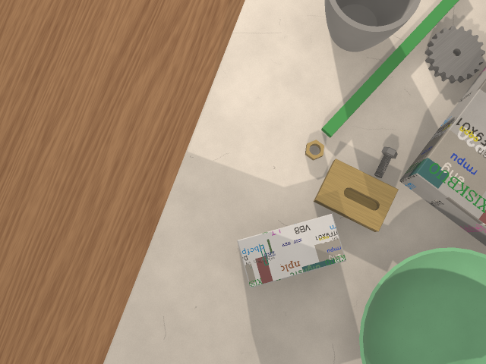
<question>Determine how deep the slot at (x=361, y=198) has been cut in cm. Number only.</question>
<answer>1</answer>
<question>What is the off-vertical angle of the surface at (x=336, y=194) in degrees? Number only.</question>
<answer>90</answer>
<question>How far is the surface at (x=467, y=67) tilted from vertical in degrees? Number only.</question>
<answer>90</answer>
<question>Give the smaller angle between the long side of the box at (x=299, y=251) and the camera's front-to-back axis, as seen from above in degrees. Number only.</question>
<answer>76</answer>
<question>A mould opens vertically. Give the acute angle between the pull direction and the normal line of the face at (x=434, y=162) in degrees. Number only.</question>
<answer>0</answer>
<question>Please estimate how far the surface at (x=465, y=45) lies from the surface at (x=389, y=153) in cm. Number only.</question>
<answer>13</answer>
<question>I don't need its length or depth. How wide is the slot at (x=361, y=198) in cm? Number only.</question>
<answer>1</answer>
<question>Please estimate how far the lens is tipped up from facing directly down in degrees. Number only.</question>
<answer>7</answer>
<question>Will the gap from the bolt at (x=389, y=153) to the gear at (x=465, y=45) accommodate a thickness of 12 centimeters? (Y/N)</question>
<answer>N</answer>
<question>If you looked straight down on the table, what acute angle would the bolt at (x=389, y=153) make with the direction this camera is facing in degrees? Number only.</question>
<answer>29</answer>
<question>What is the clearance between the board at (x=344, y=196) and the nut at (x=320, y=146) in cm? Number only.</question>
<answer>1</answer>
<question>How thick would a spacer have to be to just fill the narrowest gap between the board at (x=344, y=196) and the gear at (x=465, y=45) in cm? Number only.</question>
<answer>12</answer>
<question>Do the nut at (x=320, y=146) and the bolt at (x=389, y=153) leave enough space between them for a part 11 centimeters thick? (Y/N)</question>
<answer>N</answer>
